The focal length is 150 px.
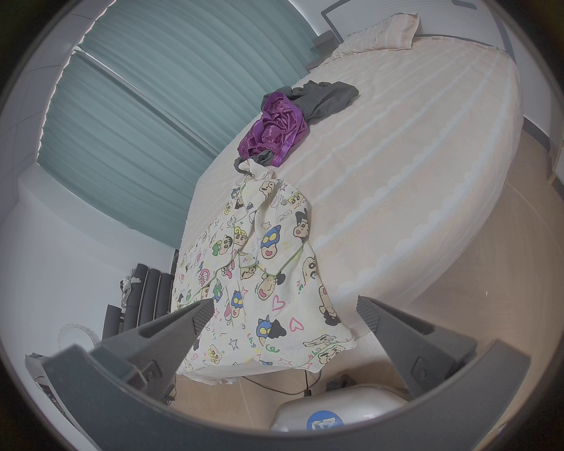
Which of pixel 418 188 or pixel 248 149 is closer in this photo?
pixel 418 188

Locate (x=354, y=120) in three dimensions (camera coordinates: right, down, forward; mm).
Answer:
(179, -257, 304)

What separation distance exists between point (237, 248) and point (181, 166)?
5.631ft

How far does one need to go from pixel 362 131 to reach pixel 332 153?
0.085m

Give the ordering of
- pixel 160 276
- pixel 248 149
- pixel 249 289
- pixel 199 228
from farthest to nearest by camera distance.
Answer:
pixel 160 276 → pixel 199 228 → pixel 248 149 → pixel 249 289

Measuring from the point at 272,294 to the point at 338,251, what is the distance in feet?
0.375

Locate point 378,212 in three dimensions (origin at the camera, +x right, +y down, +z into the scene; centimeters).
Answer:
(13.2, -1.8, 18.6)

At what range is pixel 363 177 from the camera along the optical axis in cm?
22.5

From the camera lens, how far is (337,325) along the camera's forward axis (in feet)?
0.573

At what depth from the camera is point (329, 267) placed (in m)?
0.198

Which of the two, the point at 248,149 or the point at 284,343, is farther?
the point at 248,149

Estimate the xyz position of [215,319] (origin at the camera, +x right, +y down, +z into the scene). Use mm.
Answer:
(-143, 203, 281)

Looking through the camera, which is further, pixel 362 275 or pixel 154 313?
pixel 154 313

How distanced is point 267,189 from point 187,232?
63.7 cm

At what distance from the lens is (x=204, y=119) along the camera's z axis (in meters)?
1.235

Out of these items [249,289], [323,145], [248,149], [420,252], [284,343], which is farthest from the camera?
[248,149]

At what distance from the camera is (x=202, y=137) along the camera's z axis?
1338mm

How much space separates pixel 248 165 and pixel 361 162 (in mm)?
344

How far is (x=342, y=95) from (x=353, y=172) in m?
0.307

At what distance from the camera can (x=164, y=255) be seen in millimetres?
1896

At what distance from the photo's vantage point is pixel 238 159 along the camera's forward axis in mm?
473

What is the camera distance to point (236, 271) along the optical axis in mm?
308

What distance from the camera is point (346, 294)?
17.5 centimetres
